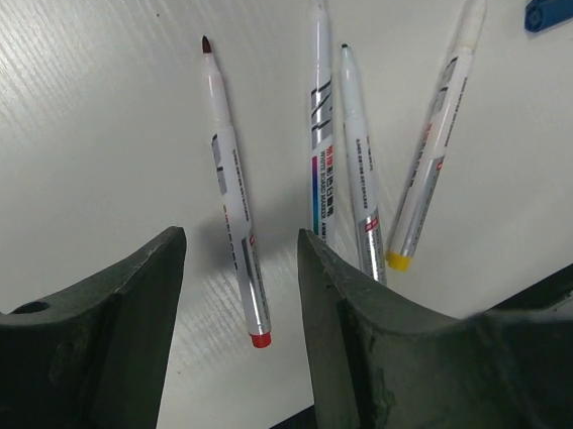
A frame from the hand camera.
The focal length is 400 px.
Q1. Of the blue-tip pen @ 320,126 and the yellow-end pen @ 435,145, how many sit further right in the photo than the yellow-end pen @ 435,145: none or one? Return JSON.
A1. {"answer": "none"}

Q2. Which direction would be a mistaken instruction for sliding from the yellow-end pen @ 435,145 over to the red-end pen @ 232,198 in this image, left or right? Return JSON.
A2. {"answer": "right"}

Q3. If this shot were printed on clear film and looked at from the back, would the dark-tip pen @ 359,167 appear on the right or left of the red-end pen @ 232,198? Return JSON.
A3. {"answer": "left"}

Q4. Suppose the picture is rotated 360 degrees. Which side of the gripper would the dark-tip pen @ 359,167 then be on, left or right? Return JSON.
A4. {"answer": "right"}

